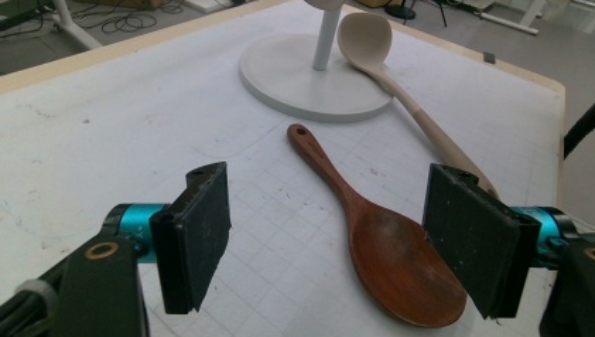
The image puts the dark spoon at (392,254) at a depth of 22.9 cm.
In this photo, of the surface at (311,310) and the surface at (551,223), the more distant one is the surface at (311,310).
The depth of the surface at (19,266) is 19.5 cm.
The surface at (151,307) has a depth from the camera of 18.8 cm.
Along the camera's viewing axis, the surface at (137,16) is 184.7 cm out.
